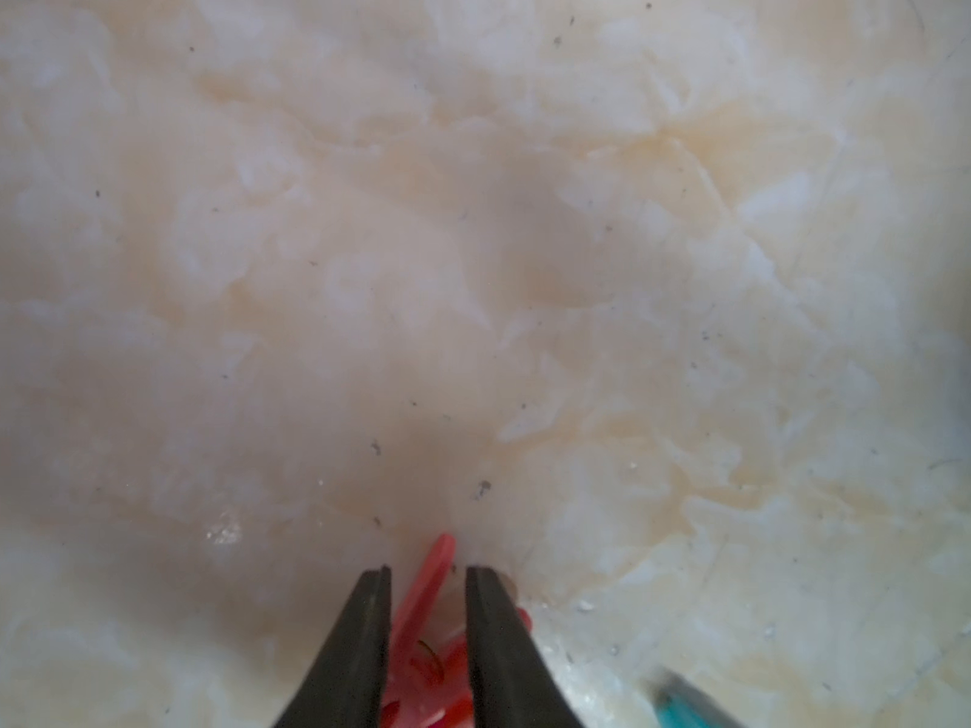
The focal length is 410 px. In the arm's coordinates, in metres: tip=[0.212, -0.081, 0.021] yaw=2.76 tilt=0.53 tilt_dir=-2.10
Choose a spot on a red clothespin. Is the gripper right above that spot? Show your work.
Red clothespin: at (426, 593)
Spot straight below the gripper: (420, 561)
Error right in the picture ≈ 0.001 m
Error up in the picture ≈ -0.007 m
Picture right, in the arm's axes = (cos(yaw), sin(yaw)) = (cos(2.76), sin(2.76)) = (-0.928, 0.372)
Picture up, in the arm's axes = (-sin(yaw), cos(yaw)) = (-0.372, -0.928)
Move = error right × picture right + error up × picture up = 0.001 × (-0.928, 0.372) + (-0.007) × (-0.372, -0.928) = (0.002, 0.007) m
New position = tip + move = (0.212, -0.081) + (0.002, 0.007) = (0.214, -0.074) m
Distance to move = √(0.002² + 0.007²) = 0.007 m
Lined up (within 0.02 m)? 0.007 < 0.02, so yes
